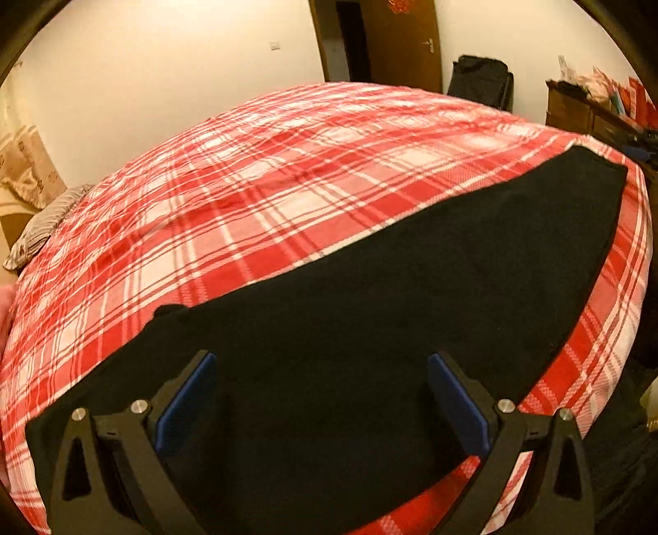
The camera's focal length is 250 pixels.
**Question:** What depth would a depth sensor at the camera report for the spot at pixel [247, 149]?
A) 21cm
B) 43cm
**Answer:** B) 43cm

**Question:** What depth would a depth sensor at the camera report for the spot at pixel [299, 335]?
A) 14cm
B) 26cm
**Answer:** A) 14cm

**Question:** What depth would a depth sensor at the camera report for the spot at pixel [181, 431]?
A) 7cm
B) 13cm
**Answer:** A) 7cm

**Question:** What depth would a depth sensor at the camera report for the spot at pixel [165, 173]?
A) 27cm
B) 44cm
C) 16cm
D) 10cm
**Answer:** B) 44cm

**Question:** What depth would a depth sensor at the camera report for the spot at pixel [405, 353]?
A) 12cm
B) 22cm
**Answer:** A) 12cm

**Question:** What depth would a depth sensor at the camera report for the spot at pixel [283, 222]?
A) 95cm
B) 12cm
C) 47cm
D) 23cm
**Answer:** D) 23cm

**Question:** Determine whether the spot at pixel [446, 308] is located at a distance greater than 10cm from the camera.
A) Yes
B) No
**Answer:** A) Yes

